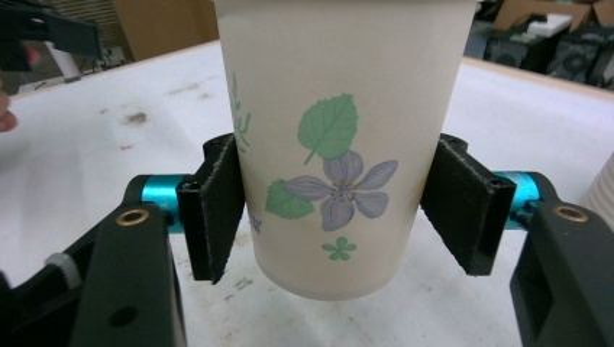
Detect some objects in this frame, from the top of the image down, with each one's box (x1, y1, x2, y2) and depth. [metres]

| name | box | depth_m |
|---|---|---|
| cardboard box | [113, 0, 219, 61] | 1.576 |
| black electronic device | [0, 0, 101, 71] | 0.202 |
| black electronic device | [546, 25, 614, 85] | 1.254 |
| black electronic device | [484, 25, 565, 74] | 1.240 |

